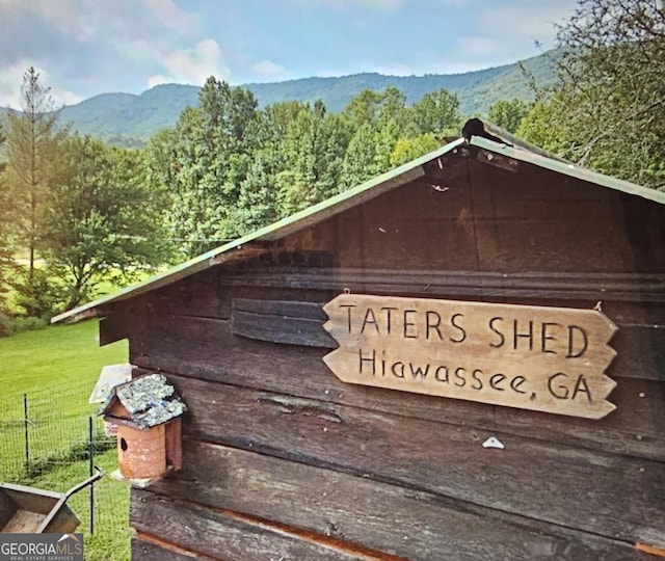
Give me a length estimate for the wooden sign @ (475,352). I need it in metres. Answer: Approximately 0.67 metres
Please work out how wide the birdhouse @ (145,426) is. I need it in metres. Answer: Approximately 0.21 metres
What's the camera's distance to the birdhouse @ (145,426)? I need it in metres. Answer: Approximately 2.23 metres
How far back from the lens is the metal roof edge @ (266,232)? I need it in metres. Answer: Approximately 2.07 metres
